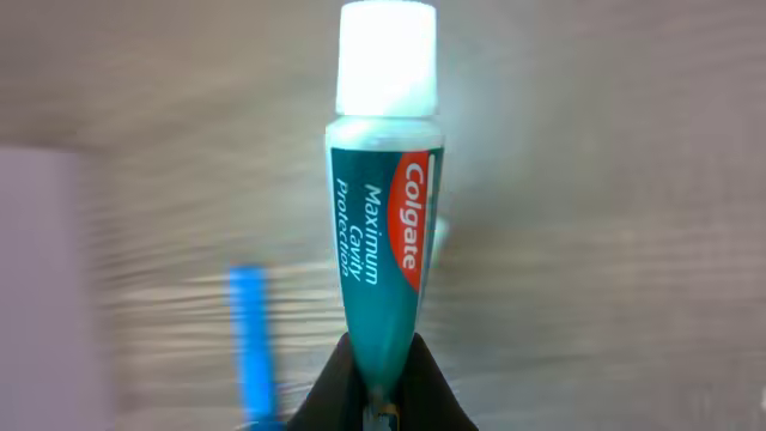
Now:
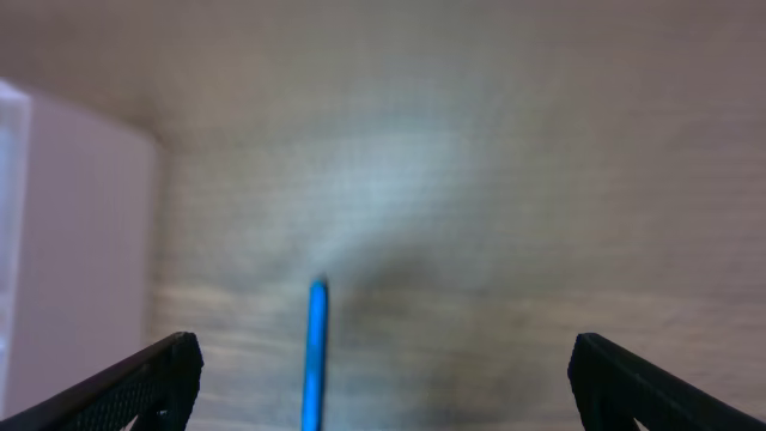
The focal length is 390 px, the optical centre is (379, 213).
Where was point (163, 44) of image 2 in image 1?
[64, 56]
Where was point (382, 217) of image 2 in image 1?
[302, 185]
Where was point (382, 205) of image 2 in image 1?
[300, 173]
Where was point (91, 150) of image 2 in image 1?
out of view
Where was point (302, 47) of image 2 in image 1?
[190, 25]
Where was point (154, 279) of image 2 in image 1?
[110, 285]
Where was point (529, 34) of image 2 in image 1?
out of view
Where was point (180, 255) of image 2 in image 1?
[126, 258]
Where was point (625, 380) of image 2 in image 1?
on the gripper
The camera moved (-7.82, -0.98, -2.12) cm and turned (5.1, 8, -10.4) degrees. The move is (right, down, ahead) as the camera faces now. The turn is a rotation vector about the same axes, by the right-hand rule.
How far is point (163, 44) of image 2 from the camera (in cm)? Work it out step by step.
Same point in image 1: (64, 56)
Lens distortion: small
Corrected for the turn = (64, 56) rotated by (-5.1, -8, 10.4) degrees = (14, 15)
Parallax in x = 14 − 163 = -149 px
Pixels from centre = 14 − 379 = -365 px
Depth = (focal length × move right − pixels from centre × move ahead) ÷ parallax = (390 × (-7.82) − (-365) × (-2.12)) ÷ (-149) = (-3049.8 − 773.8) ÷ (-149) = -3823.6 ÷ (-149) = 25.7 cm
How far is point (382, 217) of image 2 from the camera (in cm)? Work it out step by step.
Same point in image 1: (302, 185)
Lens distortion: small
Corrected for the turn = (302, 185) rotated by (-5.1, -8, 10.4) degrees = (248, 200)
Parallax in x = 248 − 382 = -134 px
Pixels from centre = 248 − 379 = -131 px
Depth = (focal length × move right − pixels from centre × move ahead) ÷ parallax = (390 × (-7.82) − (-131) × (-2.12)) ÷ (-134) = (-3049.8 − 277.72) ÷ (-134) = -3327.52 ÷ (-134) = 24.8 cm
